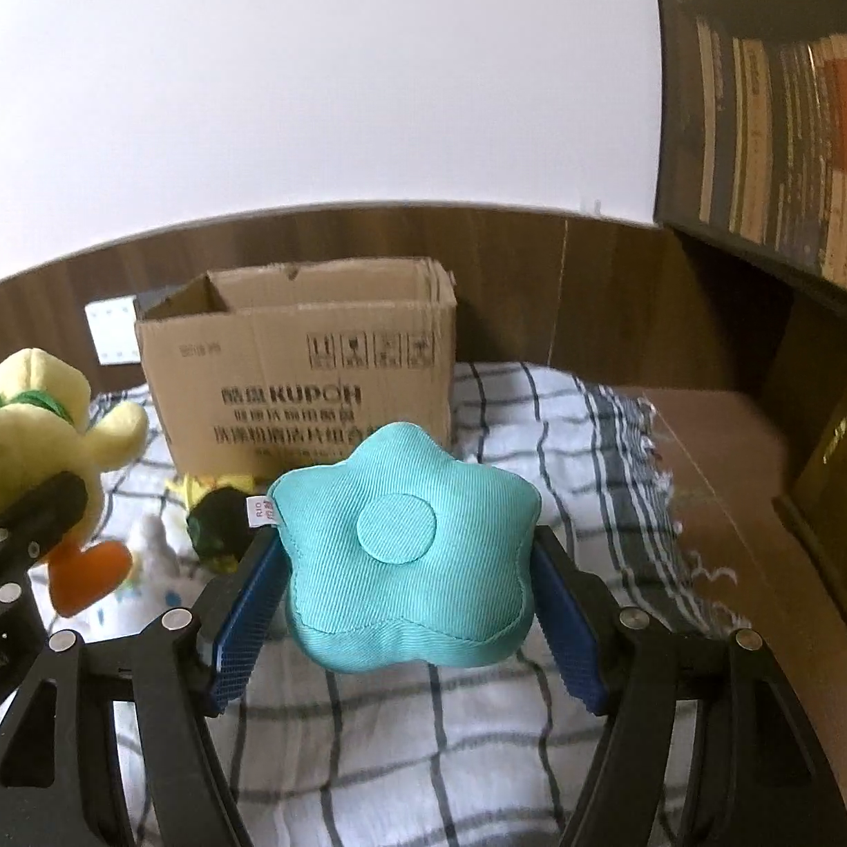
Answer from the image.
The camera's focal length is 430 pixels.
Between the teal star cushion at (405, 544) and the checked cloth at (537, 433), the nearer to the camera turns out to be the teal star cushion.
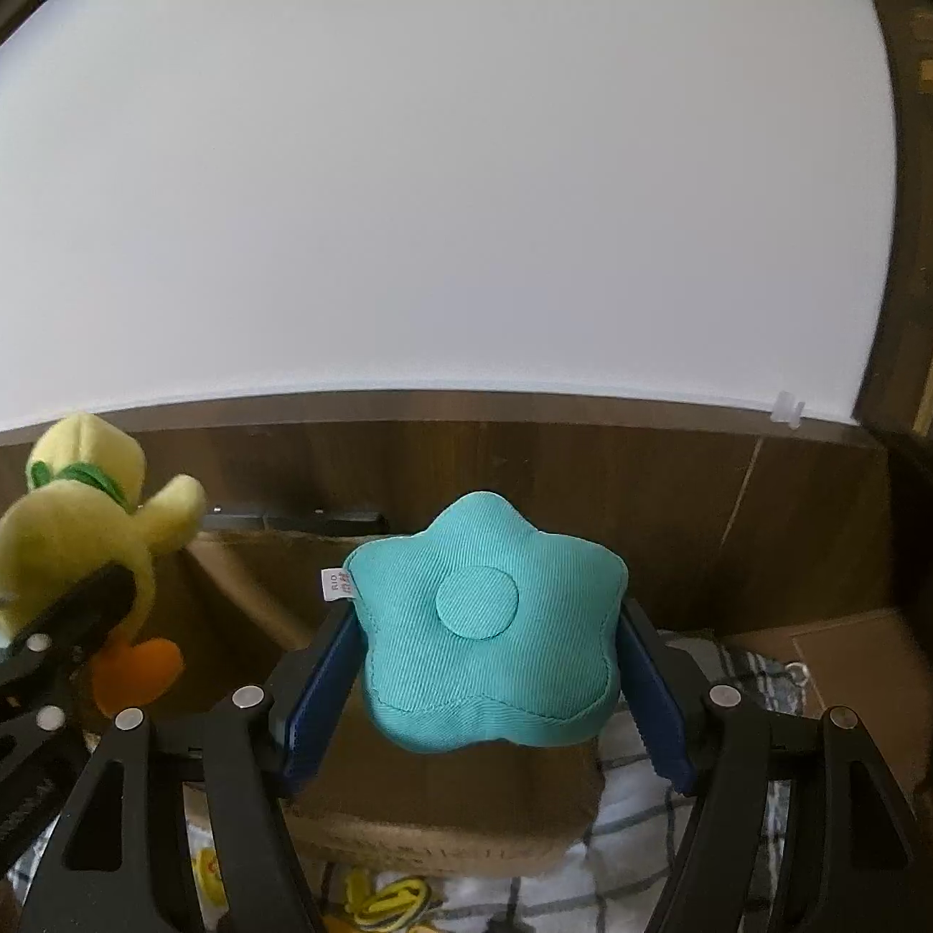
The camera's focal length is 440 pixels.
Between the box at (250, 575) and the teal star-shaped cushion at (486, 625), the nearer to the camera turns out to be the teal star-shaped cushion.
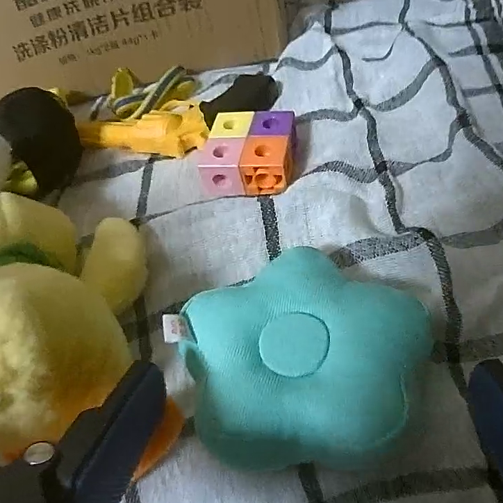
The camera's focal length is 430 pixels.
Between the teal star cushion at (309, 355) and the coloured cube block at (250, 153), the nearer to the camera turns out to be the teal star cushion.
